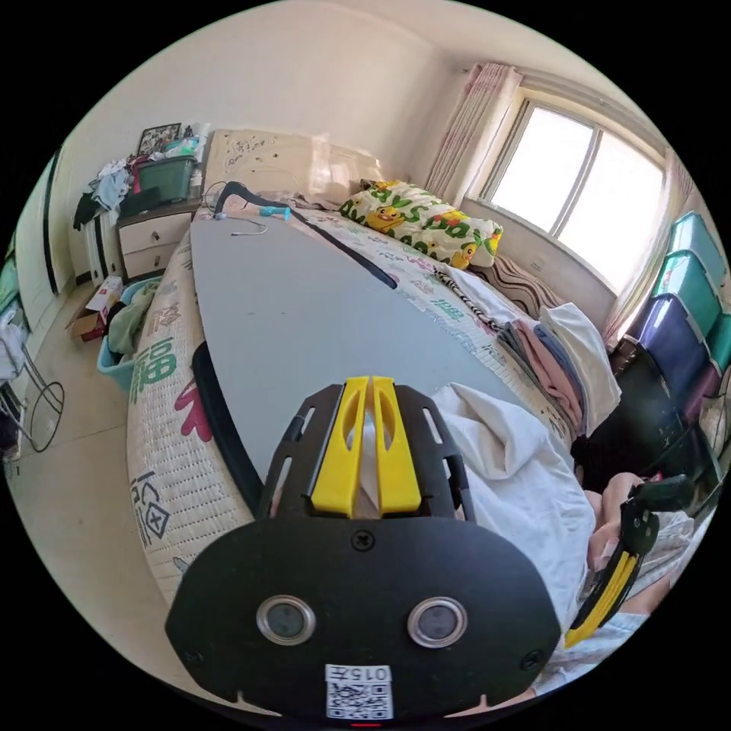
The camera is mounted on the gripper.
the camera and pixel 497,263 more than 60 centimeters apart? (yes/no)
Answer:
yes
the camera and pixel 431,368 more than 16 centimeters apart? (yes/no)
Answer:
yes
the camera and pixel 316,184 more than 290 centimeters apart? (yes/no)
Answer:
no
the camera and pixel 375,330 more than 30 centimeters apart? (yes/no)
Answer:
yes
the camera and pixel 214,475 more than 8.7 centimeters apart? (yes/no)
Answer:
yes
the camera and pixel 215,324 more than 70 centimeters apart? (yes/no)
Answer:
no
